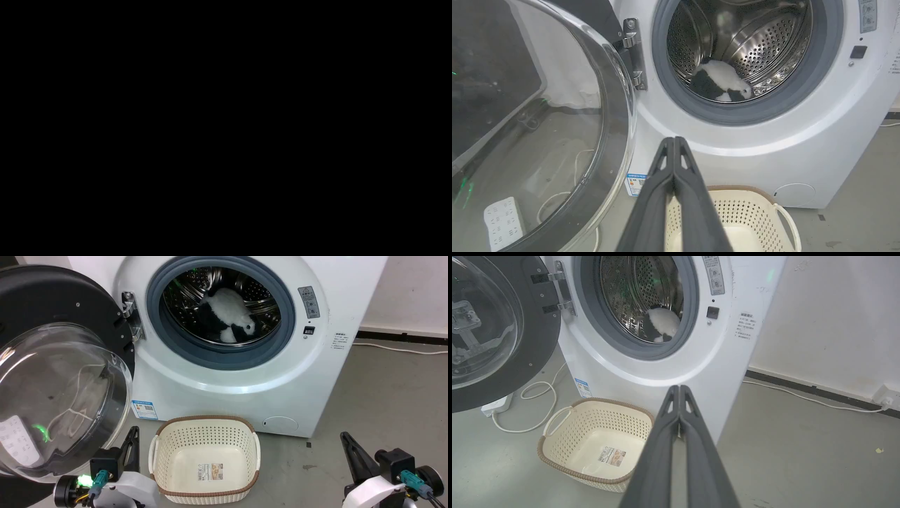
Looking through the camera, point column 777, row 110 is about 17.0 inches away.
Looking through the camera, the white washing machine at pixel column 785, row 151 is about 18.4 inches away.
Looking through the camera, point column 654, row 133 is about 19.2 inches away.
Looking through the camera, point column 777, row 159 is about 19.2 inches away.
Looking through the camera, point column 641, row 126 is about 18.8 inches away.
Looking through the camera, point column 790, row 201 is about 22.6 inches away.
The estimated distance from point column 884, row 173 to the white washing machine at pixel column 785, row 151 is 21.9 inches.
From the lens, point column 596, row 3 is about 10.9 inches away.
